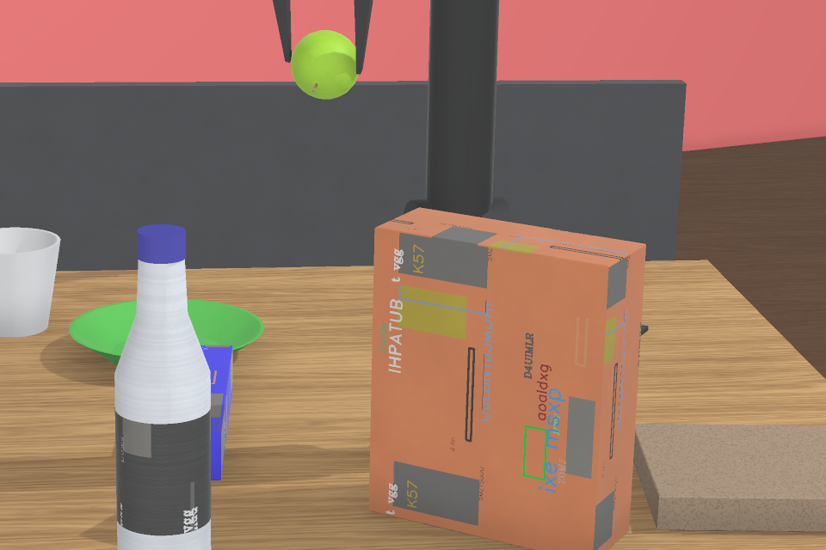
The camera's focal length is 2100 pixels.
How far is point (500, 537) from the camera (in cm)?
142.0
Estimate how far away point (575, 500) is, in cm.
138.5
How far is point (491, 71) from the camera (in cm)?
147.5
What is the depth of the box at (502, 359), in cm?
142.2
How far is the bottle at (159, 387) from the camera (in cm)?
129.1
